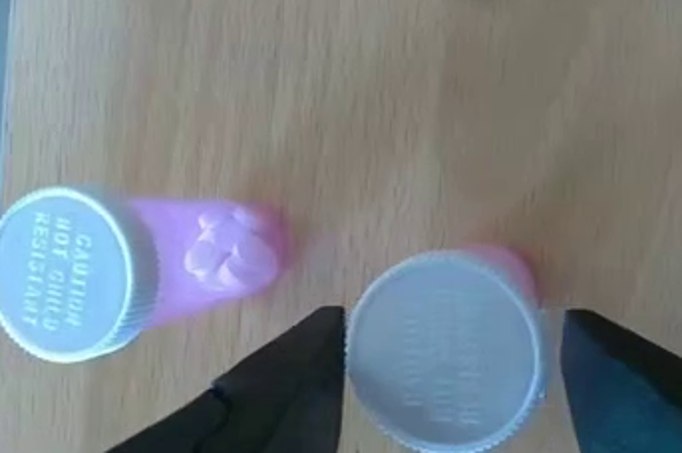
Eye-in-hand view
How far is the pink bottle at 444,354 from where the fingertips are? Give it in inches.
Approximately 0.6 inches
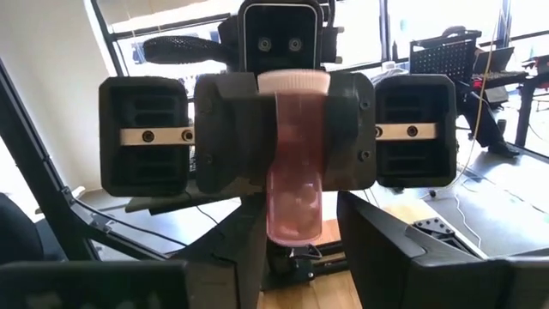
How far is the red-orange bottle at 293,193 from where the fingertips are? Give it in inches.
Approximately 0.4 inches
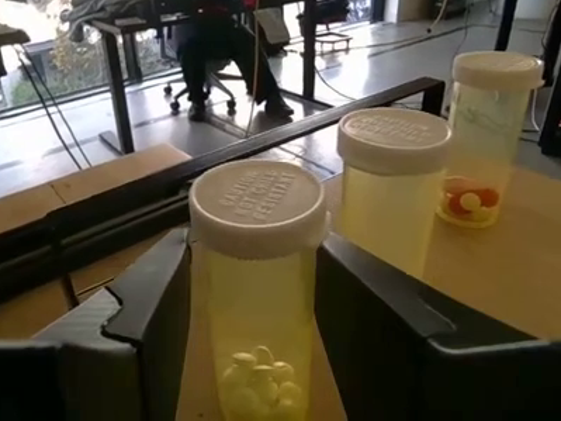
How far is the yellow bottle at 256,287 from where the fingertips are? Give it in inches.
Approximately 0.8 inches
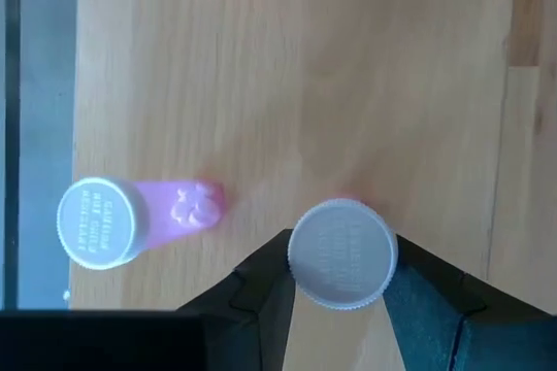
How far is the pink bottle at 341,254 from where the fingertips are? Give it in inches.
Approximately 1.1 inches
